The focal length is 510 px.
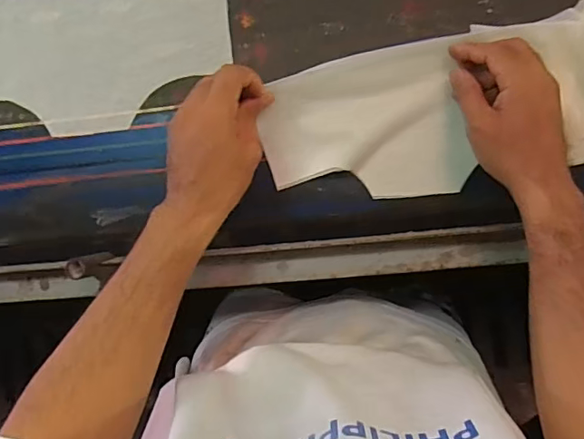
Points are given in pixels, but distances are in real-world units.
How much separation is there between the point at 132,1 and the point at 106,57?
0.06m

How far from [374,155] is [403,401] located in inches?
9.04

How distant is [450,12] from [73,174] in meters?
0.41

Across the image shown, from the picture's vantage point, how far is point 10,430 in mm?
353

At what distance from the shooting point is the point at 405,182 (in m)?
0.49

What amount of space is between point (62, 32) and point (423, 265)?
43.4 centimetres

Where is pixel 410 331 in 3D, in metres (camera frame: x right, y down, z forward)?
(0.132, 0.125, 0.566)

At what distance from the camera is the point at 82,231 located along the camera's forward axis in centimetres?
54.0

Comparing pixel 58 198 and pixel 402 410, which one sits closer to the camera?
pixel 402 410

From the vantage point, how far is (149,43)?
19.92 inches

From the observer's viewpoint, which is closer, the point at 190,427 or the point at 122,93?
the point at 190,427

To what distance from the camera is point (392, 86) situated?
18.56 inches

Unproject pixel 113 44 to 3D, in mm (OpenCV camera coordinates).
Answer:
(-179, -175, 509)

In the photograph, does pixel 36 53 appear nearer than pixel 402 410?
No

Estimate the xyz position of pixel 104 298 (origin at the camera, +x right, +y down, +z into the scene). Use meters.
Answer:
(-0.148, 0.063, 0.402)

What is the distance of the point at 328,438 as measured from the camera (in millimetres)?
319

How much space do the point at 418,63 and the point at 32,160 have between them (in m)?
0.40

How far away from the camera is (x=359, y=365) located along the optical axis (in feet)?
1.37

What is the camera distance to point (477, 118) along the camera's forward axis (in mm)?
422

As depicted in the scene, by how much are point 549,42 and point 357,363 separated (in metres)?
0.33

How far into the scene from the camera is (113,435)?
380 millimetres
